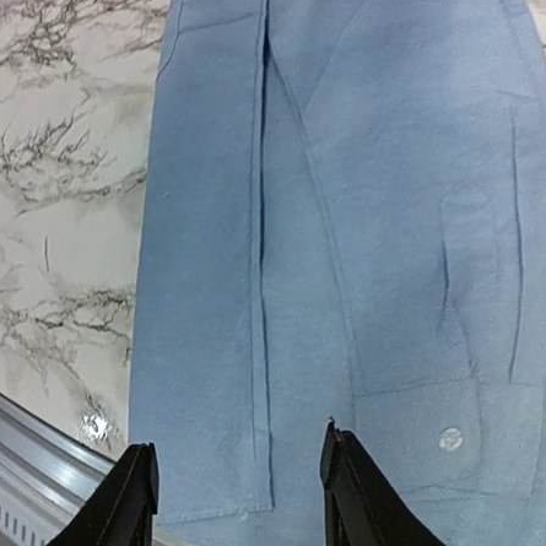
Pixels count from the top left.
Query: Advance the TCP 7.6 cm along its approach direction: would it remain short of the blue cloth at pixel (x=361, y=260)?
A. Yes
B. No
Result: A. Yes
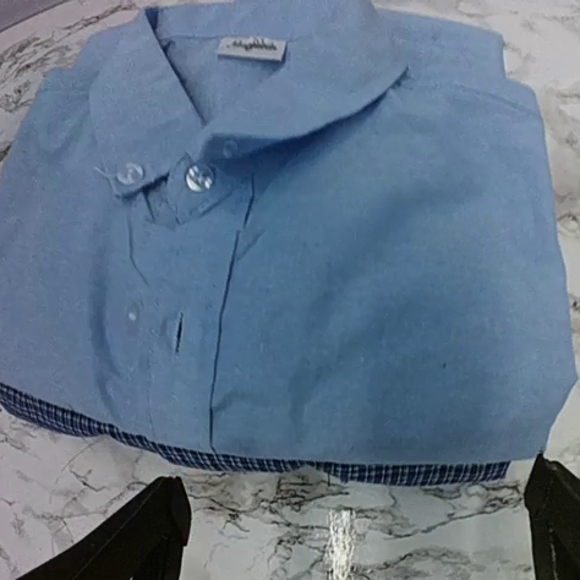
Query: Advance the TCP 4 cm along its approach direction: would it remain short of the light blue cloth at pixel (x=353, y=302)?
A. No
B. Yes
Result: B. Yes
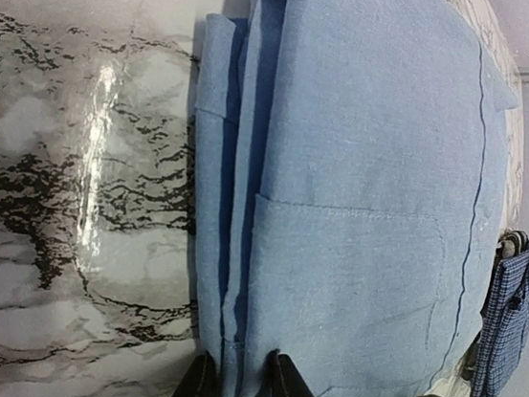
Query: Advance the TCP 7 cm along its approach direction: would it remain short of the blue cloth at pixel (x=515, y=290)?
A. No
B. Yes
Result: B. Yes
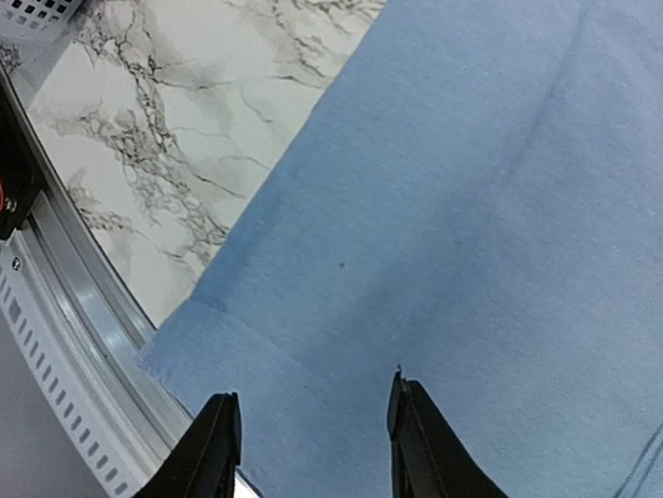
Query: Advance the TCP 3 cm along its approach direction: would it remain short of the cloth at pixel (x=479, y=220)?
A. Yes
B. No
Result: A. Yes
